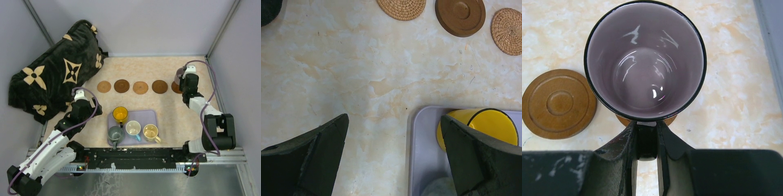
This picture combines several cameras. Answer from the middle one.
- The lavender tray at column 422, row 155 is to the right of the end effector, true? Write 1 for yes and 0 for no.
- 1
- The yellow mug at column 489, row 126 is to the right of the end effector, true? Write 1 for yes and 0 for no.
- 1
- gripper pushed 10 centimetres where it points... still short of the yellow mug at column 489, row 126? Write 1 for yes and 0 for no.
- 0
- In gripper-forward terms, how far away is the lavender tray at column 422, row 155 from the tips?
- The axial distance from the jaws to the lavender tray at column 422, row 155 is 2.1 centimetres.
